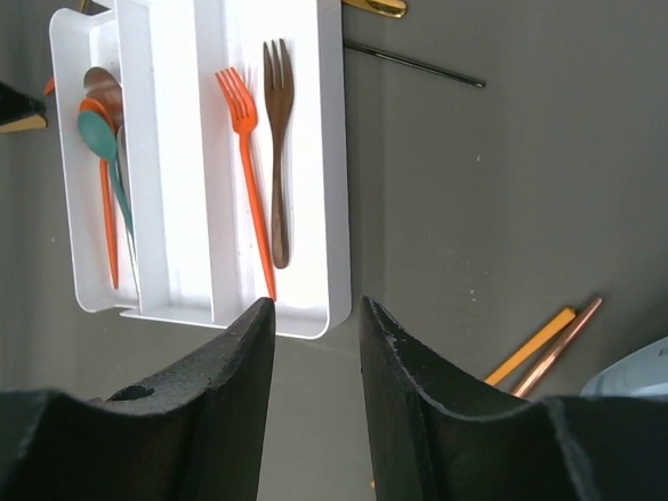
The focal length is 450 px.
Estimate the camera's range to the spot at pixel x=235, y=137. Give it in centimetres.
Estimated at 34.8 cm.
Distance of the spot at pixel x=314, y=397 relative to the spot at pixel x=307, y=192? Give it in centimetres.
I get 15.8 cm.
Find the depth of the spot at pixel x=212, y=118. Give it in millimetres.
About 337 mm.
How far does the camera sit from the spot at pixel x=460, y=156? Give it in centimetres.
I'd estimate 28.1 cm.
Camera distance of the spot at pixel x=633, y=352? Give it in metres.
The depth is 0.250 m.
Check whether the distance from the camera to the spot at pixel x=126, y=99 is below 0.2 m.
no
